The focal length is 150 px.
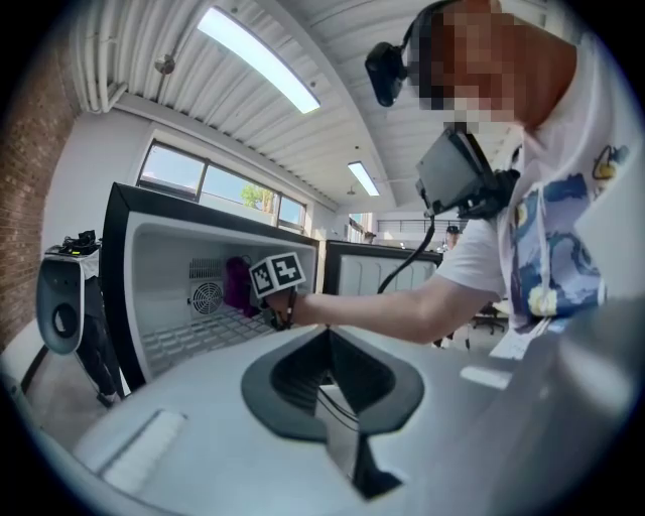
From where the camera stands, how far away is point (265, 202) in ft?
9.906

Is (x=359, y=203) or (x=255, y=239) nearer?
(x=255, y=239)

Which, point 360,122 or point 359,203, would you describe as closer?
point 360,122

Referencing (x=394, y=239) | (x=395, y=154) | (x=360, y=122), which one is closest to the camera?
(x=360, y=122)

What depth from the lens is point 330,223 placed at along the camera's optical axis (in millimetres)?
4293

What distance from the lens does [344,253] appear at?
14.90 inches

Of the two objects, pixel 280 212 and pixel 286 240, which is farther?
pixel 280 212

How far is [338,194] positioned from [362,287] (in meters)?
3.824

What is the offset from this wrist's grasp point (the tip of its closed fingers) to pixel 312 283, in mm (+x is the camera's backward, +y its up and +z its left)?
(-273, -28, 41)

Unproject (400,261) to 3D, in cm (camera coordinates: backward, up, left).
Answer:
(-40.8, -2.7, -21.5)

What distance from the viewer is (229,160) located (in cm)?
200.0

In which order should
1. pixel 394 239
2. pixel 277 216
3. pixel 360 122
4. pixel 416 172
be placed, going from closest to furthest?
pixel 360 122 → pixel 416 172 → pixel 277 216 → pixel 394 239

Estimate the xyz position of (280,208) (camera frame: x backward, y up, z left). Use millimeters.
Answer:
(-3306, 1013, 1027)

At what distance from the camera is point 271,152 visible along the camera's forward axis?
7.452 ft

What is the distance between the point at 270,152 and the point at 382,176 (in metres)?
2.032

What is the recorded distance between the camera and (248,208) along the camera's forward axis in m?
2.699

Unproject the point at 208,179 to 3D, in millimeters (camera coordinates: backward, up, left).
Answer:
(-1953, 1177, 1906)

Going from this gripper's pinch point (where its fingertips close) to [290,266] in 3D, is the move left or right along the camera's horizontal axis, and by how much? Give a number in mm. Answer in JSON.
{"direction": "left", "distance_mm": 74}

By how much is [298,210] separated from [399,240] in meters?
2.739

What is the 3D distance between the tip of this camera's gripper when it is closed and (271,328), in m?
0.250

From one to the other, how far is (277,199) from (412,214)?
3437mm

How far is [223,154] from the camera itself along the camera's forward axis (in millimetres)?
1859

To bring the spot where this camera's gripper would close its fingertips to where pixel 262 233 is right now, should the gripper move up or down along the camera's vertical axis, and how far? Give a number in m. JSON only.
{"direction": "up", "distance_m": 0.082}

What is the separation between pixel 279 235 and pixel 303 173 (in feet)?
10.544

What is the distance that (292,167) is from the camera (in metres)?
2.759

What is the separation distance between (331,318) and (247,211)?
3015 mm

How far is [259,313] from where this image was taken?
349 mm
